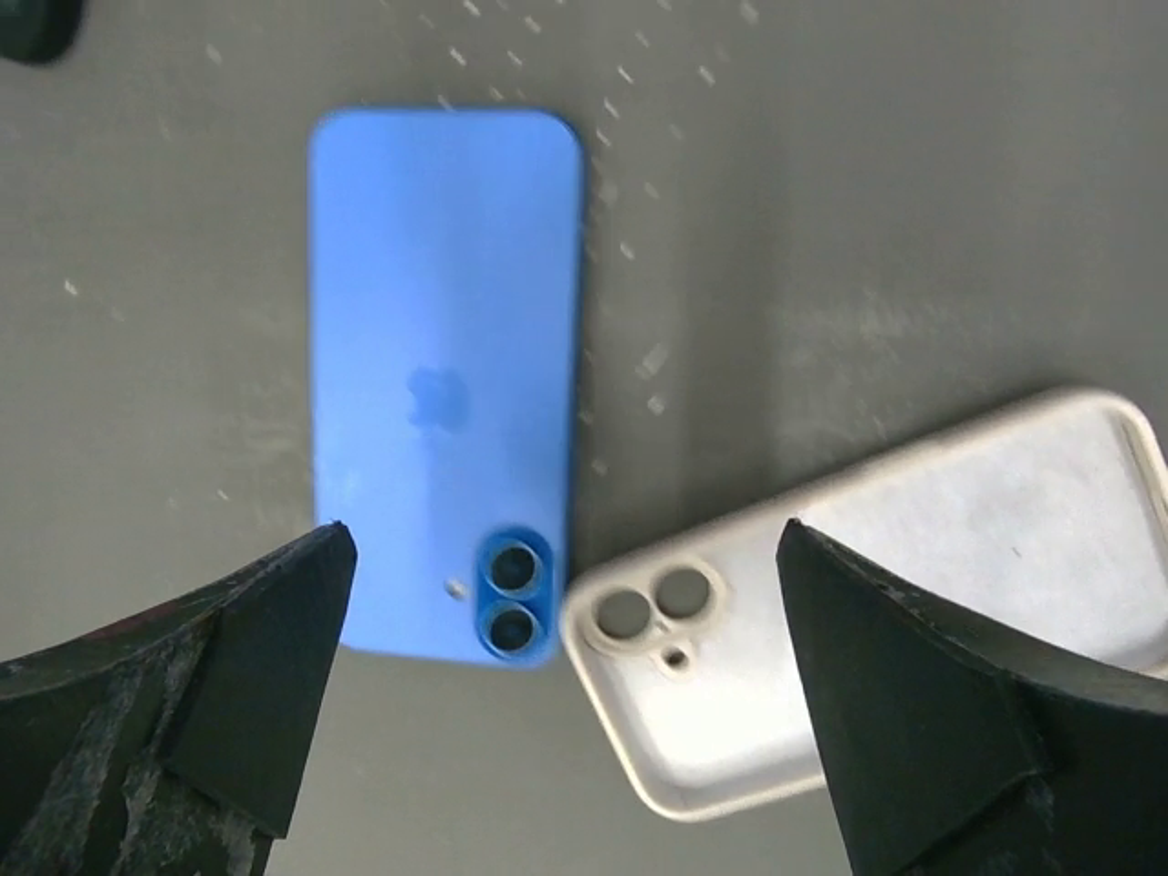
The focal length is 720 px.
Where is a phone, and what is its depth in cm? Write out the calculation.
Position in the image: (444, 214)
Endpoints: (441, 658), (447, 111)
Apparent size = √((447 - 441)² + (658 - 111)²) = 547 px
Physical size ≈ 14.5 cm
Distance from the camera = focal length × physical size / apparent size = 720 × 14.5 / 547 = 19.1 cm
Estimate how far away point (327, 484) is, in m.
0.198
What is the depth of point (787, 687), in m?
0.194
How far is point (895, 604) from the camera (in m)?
0.099
